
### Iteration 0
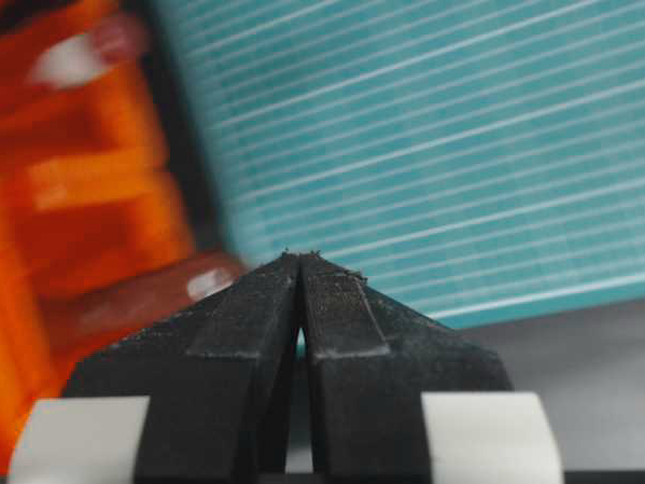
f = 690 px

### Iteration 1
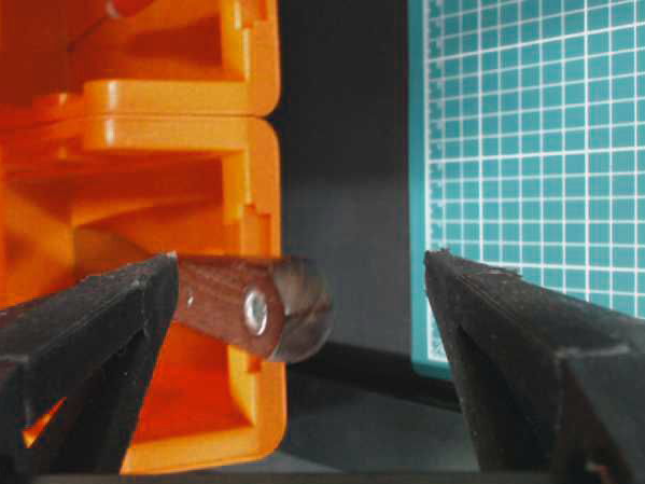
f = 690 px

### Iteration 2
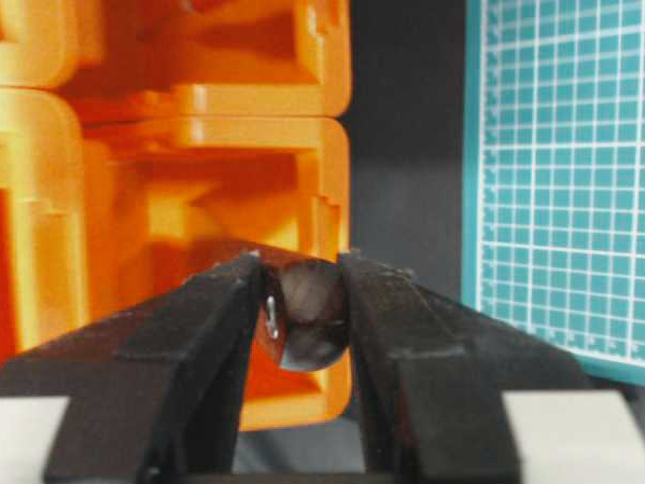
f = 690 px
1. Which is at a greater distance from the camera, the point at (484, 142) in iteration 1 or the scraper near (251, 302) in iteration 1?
point at (484, 142) in iteration 1
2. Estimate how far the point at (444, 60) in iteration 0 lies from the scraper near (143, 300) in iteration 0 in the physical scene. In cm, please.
22.9
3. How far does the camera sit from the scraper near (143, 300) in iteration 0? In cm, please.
28.5
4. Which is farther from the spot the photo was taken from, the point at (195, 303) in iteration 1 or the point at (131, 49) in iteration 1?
point at (131, 49) in iteration 1
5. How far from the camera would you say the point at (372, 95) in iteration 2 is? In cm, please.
41.6
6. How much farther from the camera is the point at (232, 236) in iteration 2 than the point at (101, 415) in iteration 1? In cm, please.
19.4
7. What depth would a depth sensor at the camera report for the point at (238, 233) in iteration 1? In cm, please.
21.5
